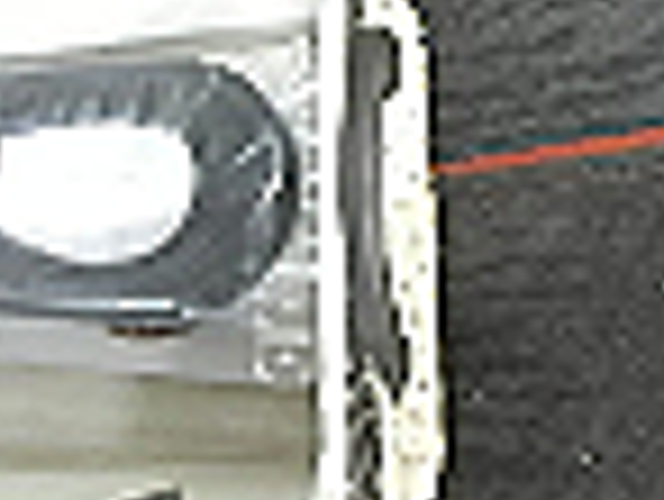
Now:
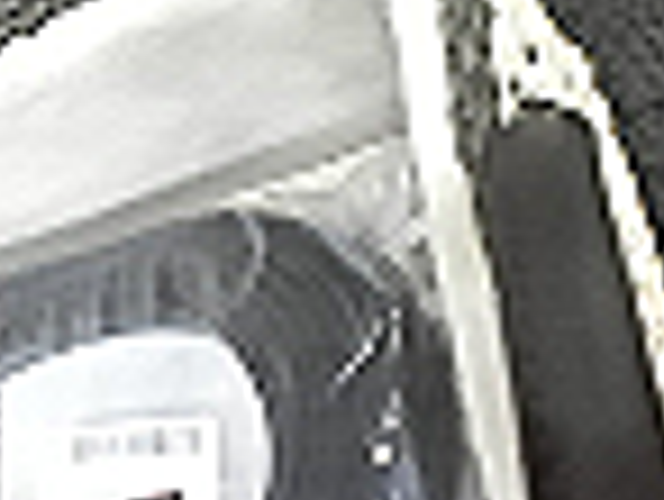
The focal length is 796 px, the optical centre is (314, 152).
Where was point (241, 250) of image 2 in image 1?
[200, 79]
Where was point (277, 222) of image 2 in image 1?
[228, 71]
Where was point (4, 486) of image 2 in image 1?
out of view
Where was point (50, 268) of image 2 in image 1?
[66, 71]
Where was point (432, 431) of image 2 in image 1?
[287, 191]
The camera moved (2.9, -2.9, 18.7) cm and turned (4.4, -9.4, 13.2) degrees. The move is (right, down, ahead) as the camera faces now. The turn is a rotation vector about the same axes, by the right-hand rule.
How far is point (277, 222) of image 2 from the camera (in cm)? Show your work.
Match in image 1: (228, 71)
Lens distortion: small
With the camera's turn undone = (228, 71) rotated by (-4.4, 9.4, -13.2) degrees = (349, 139)
Parallax in y = 139 − 222 = -83 px
Pixels from centre = 139 − 152 = -13 px
Depth = (focal length × move down − pixels from centre × move ahead) ÷ parallax = (796 × (-2.9) − (-13) × 18.7) ÷ (-83) = (-2308.4 − (-243.1)) ÷ (-83) = -2065.3 ÷ (-83) = 24.9 cm
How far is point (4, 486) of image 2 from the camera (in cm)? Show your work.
Match in image 1: out of view, so can't triangulate
Estimated depth ≈ 30.3 cm
